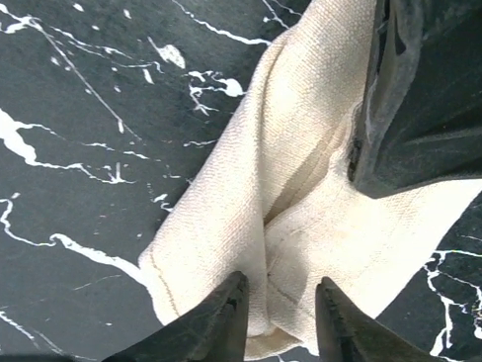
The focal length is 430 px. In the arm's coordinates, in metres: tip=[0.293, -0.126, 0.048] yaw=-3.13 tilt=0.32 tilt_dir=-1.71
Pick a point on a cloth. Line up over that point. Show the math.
Cloth: pixel (272, 220)
Spot straight below the gripper: (278, 258)
Offset right in the picture ≈ -0.003 m
Offset up in the picture ≈ 0.014 m
Picture right, in the arm's axes = (cos(yaw), sin(yaw)) = (cos(-3.13), sin(-3.13)) = (-1.000, -0.012)
Picture up, in the arm's axes = (-sin(yaw), cos(yaw)) = (0.012, -1.000)
Move = offset right * picture right + offset up * picture up = -0.003 * (-1.000, -0.012) + 0.014 * (0.012, -1.000) = (0.003, -0.014) m
Target = tip + move = (0.293, -0.126) + (0.003, -0.014) = (0.296, -0.140) m
Distance to move = sqrt(0.003^2 + (-0.014)^2) = 0.014 m
Lined up before the move (within 0.02 m)? 0.014 < 0.02, so yes
